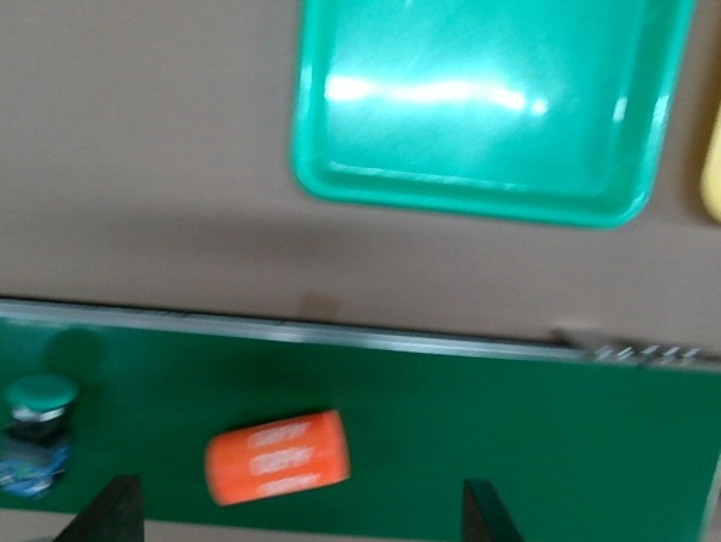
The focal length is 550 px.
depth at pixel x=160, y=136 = 39.7 centimeters
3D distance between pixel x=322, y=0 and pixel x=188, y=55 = 10.2 centimeters
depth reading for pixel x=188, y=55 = 38.6 centimeters
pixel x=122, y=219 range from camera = 40.8 centimeters
